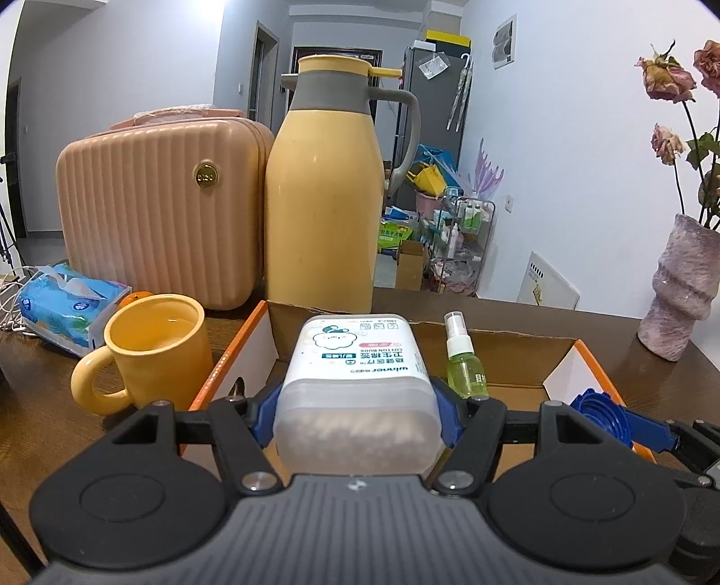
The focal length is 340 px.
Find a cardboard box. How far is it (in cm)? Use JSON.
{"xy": [411, 252], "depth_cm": 210.8}
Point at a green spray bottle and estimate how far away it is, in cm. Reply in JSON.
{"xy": [466, 372], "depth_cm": 26.1}
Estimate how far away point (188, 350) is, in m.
0.242
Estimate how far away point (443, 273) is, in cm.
208.5
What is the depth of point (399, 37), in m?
3.373
